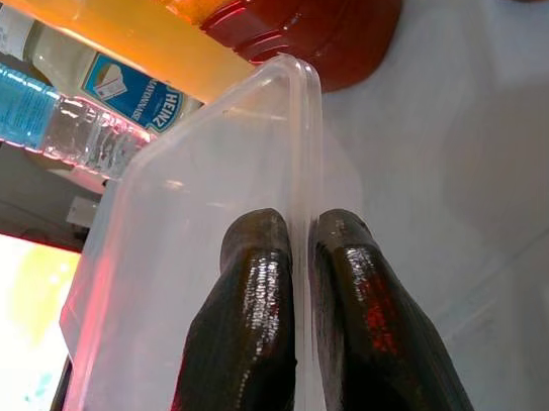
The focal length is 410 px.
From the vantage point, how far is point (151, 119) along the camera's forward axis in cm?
29.2

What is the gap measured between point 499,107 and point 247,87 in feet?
0.340

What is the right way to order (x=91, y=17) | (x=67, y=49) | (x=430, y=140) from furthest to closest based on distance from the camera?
(x=67, y=49)
(x=91, y=17)
(x=430, y=140)

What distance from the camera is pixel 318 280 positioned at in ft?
0.267

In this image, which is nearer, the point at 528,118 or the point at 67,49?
the point at 528,118

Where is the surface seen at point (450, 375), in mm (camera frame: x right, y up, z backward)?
(28, -27, -64)

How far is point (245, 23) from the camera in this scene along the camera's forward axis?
0.449 feet

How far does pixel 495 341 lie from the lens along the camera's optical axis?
9.7 cm

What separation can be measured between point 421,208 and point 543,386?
0.053 metres

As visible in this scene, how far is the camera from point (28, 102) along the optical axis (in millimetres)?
343

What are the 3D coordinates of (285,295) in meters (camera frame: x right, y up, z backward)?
(0.002, -0.014, -0.065)

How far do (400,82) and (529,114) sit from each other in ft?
0.160

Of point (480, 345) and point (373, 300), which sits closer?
point (373, 300)

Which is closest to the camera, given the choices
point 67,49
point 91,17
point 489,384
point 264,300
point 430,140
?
point 264,300

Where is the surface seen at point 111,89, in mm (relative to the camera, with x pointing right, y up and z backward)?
(-113, 81, -280)

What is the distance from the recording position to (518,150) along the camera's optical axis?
106mm

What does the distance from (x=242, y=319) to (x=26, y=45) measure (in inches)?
11.28

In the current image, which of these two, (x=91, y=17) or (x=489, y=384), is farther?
(x=91, y=17)

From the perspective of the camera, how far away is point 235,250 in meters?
0.078

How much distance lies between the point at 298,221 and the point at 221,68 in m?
0.116

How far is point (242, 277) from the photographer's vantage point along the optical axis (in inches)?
2.64

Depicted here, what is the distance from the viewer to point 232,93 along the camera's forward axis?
18.7 cm

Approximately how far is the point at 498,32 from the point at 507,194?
0.051m
